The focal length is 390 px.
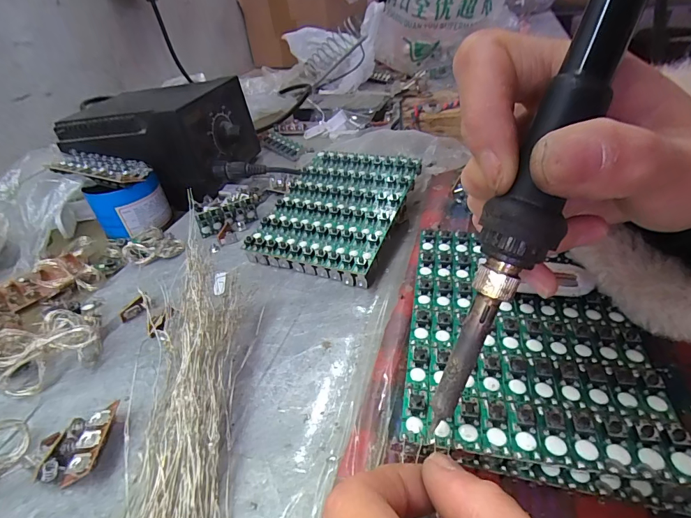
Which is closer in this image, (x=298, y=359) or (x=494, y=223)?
(x=494, y=223)

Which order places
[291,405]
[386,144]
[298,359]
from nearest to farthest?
[291,405], [298,359], [386,144]

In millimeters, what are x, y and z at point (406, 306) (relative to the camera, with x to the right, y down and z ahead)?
(35, 27, 226)

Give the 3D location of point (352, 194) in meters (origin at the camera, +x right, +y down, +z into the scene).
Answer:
(0.006, -0.049, 0.297)

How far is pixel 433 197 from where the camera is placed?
32.7 centimetres

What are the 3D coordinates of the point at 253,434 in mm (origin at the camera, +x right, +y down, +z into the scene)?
(-42, 80, 179)

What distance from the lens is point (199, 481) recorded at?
0.15m

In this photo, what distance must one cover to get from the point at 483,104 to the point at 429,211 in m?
0.20

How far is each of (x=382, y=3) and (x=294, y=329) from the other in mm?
553

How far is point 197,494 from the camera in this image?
15.1cm

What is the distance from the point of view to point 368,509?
9.1 centimetres

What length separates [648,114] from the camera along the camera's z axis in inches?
4.61

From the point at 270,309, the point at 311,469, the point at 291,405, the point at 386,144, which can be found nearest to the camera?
the point at 311,469

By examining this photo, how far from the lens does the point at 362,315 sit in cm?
23.3

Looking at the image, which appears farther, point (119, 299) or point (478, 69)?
point (119, 299)

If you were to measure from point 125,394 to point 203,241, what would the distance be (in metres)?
0.14

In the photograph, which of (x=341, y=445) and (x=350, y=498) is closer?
(x=350, y=498)

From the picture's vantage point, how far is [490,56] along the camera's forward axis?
4.44 inches

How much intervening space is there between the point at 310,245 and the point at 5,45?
0.41 m

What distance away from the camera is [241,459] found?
17.0cm

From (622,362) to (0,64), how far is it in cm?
57.7

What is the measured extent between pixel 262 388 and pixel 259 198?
19.7cm

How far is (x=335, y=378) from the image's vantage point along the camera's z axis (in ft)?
0.66
